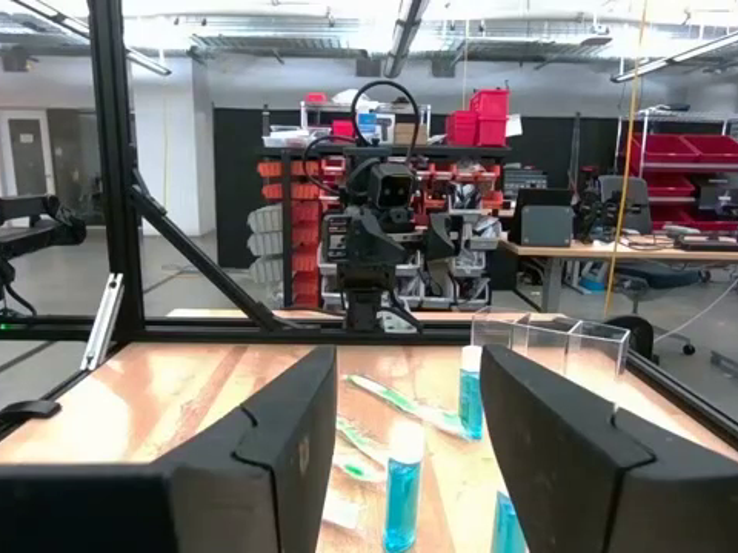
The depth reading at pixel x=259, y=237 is 2.91 meters.
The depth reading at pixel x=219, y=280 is 0.74 meters.
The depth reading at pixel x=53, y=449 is 0.46 meters.
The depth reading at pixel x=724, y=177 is 4.32 meters.
